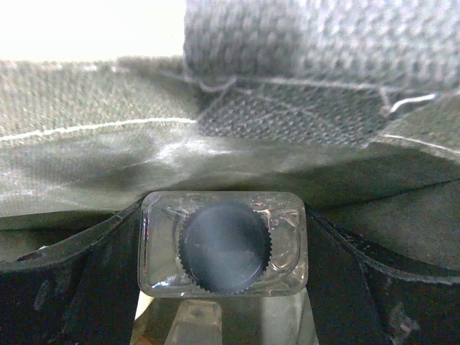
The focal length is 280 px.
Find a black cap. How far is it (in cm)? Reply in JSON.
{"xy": [224, 240], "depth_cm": 10.2}
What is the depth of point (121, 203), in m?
0.144
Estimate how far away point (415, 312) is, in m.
0.059
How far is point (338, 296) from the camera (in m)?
0.100
